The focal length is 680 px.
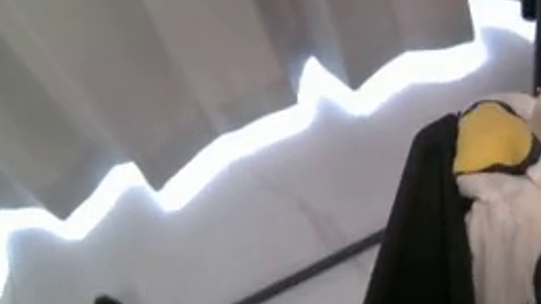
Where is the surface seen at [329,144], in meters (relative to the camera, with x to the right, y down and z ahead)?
(0.115, -0.013, 1.275)

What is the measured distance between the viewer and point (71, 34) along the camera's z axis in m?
1.076

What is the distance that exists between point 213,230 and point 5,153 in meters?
0.354

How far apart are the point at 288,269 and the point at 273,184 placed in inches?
6.81

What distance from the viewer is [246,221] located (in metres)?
1.233

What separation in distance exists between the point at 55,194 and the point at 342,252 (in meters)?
0.520

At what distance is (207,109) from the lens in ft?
4.157

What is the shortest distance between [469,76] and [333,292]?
498 millimetres

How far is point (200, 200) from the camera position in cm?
127.9

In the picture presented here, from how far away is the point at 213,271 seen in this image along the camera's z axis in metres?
1.196

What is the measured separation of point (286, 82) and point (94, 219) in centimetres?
42.6

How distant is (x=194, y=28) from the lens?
113.7cm

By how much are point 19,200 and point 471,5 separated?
902mm

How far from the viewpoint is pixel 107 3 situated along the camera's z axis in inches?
41.90

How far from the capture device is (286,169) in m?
1.269

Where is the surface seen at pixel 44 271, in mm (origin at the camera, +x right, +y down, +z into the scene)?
(-383, 210, 1279)

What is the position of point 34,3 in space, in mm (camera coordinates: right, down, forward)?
(-321, -208, 1028)

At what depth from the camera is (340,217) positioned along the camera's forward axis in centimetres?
118.5
